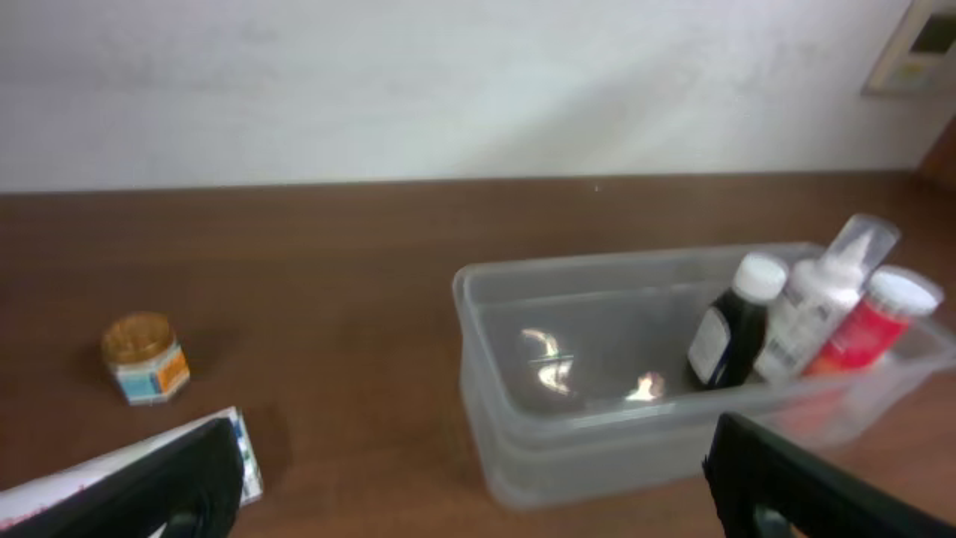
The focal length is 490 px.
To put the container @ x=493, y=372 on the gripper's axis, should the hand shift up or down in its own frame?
down

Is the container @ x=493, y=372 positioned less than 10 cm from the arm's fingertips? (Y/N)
N

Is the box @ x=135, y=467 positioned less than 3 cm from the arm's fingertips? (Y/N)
N

